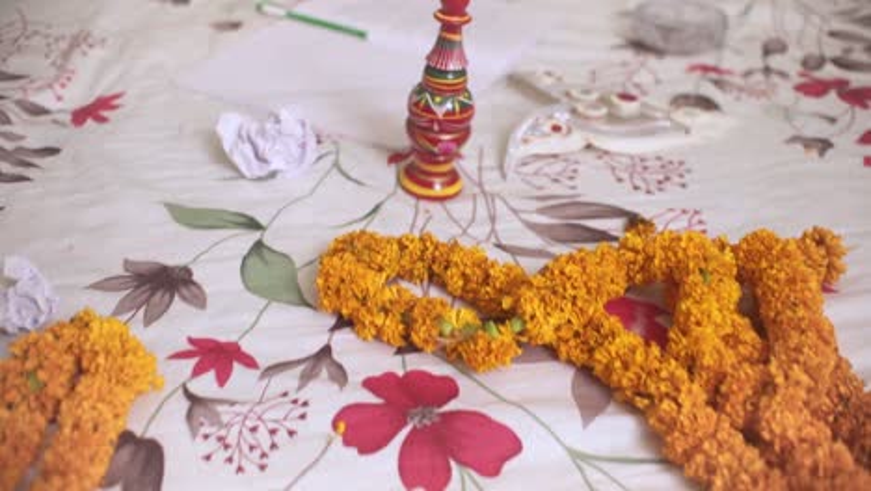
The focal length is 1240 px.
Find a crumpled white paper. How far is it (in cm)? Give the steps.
Position in the image: (268, 144)
Edges: (218, 134), (317, 147)
Apparent span = sqrt((317 - 218)^2 + (147 - 134)^2) = 100 px
Physical span: about 8.0 cm
Distance from the camera = focal length * physical span / apparent span = 1240 * 8.0 / 100 = 99.2 cm
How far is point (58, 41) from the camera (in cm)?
114.4
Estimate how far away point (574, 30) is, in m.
1.279
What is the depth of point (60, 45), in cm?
113.8
